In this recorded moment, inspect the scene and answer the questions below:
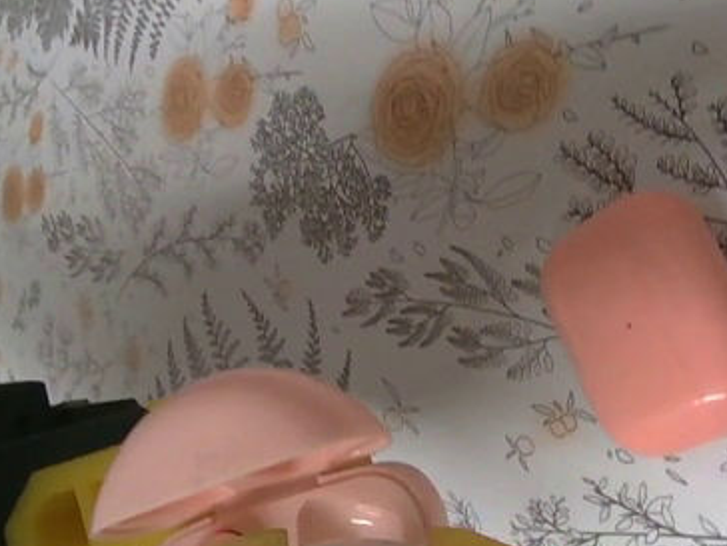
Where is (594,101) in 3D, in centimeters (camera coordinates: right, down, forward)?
(6.3, -4.7, 21.3)

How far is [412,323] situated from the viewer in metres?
0.259

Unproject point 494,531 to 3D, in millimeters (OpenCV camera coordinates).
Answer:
(39, 77, 233)

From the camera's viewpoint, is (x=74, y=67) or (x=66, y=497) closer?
(x=66, y=497)

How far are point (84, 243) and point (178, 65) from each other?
127 mm

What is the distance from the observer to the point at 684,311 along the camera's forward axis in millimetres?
174

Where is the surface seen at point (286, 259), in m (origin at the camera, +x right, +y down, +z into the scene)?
(-0.030, -0.005, 0.306)

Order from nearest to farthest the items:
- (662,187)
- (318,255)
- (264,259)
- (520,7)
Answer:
(662,187)
(520,7)
(318,255)
(264,259)

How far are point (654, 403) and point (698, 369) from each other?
13mm

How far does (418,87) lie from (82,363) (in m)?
0.273

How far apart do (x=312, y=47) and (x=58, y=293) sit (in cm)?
24.8

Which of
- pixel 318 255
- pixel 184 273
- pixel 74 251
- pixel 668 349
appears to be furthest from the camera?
pixel 74 251

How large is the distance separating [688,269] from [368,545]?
4.81 inches

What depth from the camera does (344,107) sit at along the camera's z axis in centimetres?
28.4

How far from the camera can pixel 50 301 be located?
0.468 metres

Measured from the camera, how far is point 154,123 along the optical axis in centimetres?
38.2

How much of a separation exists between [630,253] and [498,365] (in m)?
0.064

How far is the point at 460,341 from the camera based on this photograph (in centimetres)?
24.4

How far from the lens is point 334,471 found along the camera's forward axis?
4.29 inches

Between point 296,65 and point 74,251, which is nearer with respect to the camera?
point 296,65

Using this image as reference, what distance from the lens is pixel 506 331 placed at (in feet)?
0.761

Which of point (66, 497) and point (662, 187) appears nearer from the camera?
point (66, 497)

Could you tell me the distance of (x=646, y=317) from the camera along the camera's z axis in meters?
0.180
